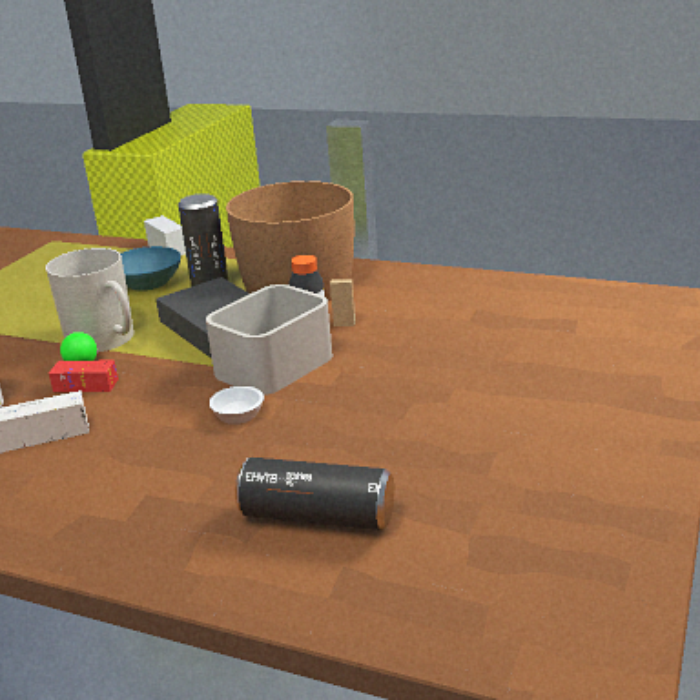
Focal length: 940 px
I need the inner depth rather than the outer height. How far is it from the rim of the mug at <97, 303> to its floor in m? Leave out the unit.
0.101
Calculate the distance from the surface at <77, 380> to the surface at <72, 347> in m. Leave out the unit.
0.055
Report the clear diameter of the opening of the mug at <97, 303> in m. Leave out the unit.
0.088
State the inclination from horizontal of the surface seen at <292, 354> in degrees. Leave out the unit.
90
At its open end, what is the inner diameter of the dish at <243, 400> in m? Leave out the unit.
0.050
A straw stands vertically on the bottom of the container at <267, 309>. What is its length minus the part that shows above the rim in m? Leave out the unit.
0.067
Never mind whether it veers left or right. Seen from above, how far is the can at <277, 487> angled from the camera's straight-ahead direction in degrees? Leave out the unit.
74
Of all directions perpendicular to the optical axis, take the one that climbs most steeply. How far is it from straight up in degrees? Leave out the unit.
27
